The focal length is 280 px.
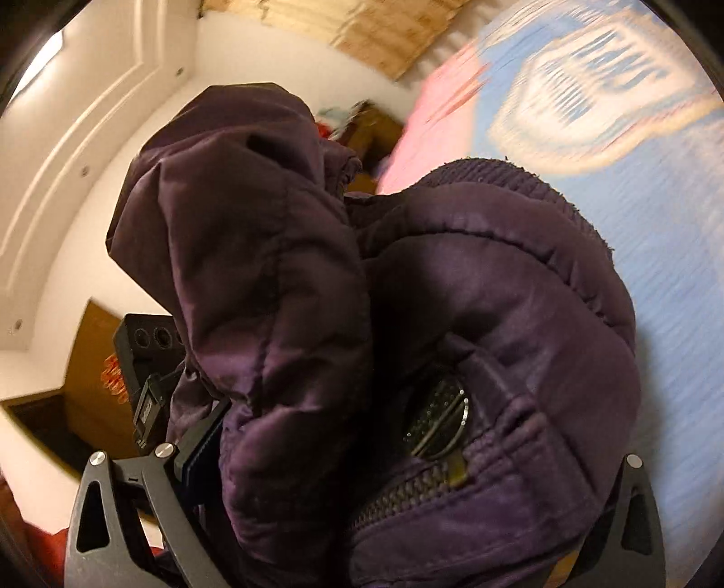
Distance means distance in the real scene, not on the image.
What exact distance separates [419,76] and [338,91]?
68.9 cm

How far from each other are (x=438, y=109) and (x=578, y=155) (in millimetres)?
556

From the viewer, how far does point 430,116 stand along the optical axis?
0.59 meters

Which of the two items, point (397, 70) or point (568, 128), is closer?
point (568, 128)

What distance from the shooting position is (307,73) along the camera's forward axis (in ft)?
5.30

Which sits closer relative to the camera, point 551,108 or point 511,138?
point 551,108

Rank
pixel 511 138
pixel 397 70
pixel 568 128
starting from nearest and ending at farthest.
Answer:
pixel 568 128, pixel 511 138, pixel 397 70

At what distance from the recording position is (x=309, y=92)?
71.50 inches

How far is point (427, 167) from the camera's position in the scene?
44.0 cm

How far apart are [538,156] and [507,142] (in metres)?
0.07

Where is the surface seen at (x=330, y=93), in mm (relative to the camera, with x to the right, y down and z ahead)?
(-293, -1796, 1793)

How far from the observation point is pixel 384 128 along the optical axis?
5.887 ft

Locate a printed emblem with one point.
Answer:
(588, 91)

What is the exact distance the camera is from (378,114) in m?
1.78

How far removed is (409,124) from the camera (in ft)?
2.50

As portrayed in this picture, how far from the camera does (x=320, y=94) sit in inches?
71.72

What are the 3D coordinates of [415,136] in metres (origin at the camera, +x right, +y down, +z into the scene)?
(0.128, -0.450, 0.619)

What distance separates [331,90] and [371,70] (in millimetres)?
417
